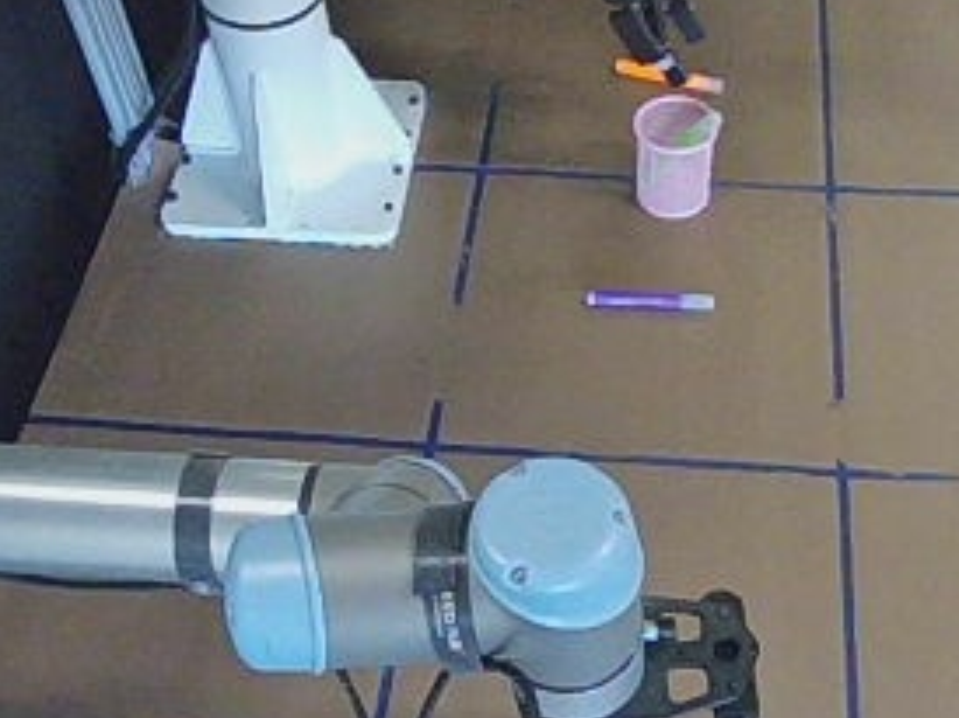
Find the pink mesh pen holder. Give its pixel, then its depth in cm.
(673, 155), 139.6 cm
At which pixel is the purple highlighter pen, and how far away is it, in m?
(600, 295), 1.360 m
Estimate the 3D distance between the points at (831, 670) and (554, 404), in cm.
38.1
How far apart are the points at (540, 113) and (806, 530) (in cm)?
65.1
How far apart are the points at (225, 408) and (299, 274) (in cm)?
19.0
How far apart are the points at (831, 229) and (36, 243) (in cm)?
90.4
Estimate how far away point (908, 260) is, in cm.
140.0
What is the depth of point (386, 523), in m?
0.605
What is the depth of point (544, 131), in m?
1.522
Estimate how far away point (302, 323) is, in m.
1.344
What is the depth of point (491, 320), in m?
1.351
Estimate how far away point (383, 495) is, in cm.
66.4
